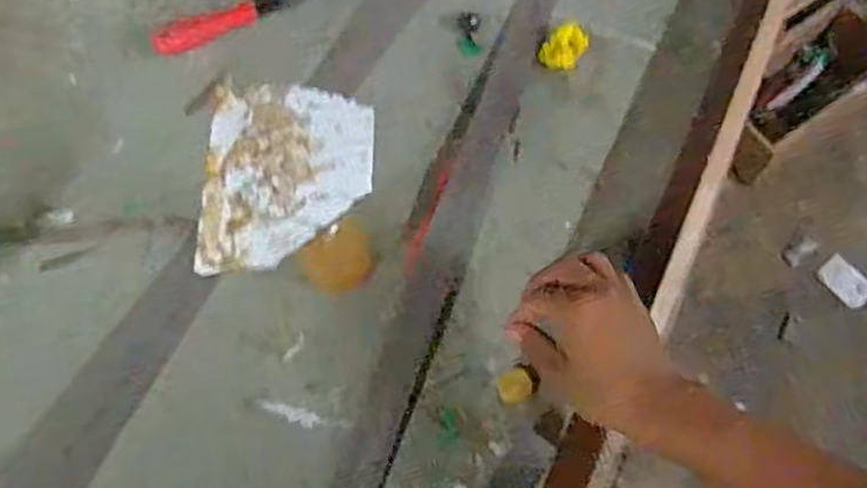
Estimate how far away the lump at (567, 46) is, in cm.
73.3
